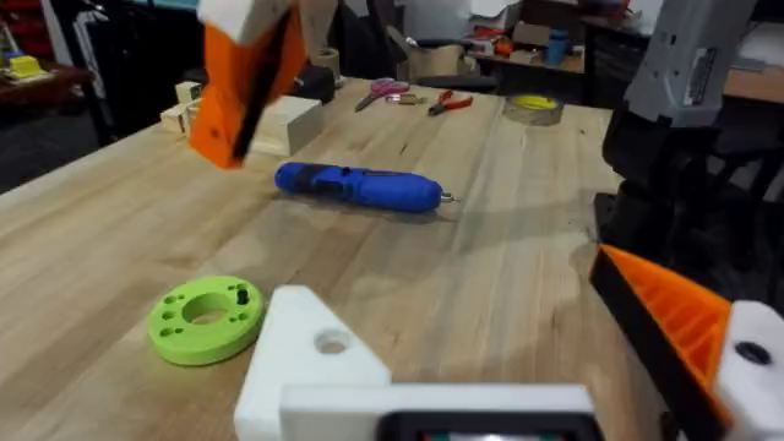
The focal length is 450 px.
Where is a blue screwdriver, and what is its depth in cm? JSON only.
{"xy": [390, 190], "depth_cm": 51.2}
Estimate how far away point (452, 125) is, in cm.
78.2
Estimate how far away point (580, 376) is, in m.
0.34
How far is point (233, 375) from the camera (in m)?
0.34
